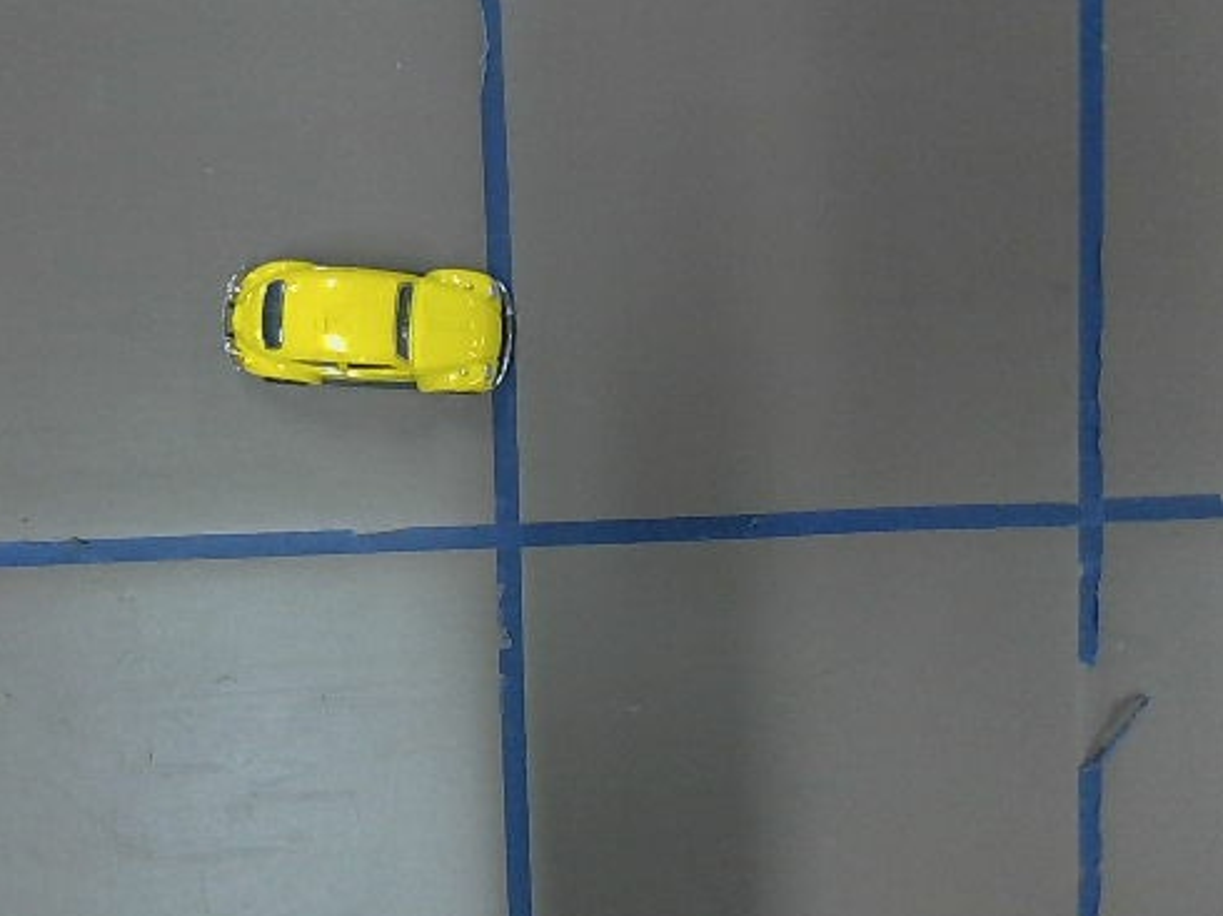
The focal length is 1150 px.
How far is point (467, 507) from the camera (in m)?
0.48
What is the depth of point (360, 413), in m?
0.47
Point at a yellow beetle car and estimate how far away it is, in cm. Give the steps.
Location: (303, 323)
Edges: (224, 318), (513, 334)
Size in pixels = √((513 − 224)² + (334 − 318)²) = 289 px
Real size ≈ 11.4 cm
Depth = focal length × real size / size in pixels = 1150 × 11.4 / 289 = 45.4 cm
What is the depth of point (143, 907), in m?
0.49
